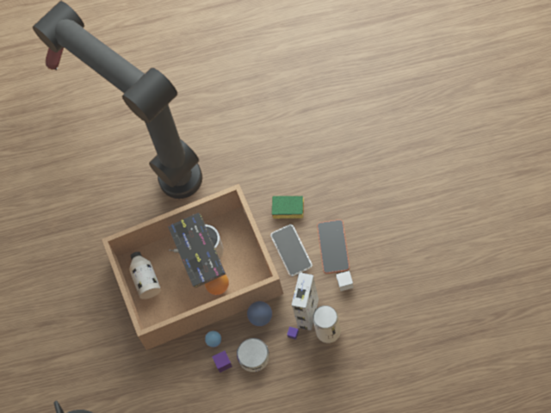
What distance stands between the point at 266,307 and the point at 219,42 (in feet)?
2.84

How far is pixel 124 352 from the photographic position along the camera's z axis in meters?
3.82

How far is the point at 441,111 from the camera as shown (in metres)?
4.00

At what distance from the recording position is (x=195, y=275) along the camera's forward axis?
3763 millimetres

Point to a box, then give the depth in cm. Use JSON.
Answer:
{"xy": [196, 250], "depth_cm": 377.4}

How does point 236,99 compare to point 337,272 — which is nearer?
point 337,272

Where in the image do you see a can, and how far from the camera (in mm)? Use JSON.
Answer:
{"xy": [253, 354], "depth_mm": 3739}

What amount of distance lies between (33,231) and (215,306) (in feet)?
2.03

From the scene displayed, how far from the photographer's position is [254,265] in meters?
3.88

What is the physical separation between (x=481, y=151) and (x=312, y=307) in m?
0.67

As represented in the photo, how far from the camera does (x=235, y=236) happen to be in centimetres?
391.5

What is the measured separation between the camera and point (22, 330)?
387.2cm

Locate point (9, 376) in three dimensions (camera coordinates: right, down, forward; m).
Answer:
(-0.717, 0.459, 3.824)

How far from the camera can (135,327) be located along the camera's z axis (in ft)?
12.19

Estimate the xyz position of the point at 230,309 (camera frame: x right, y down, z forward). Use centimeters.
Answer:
(-12.1, 27.5, 378.5)

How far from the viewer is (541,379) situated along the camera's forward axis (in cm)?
366.8

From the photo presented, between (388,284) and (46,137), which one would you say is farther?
(46,137)

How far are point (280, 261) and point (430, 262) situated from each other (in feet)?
1.34
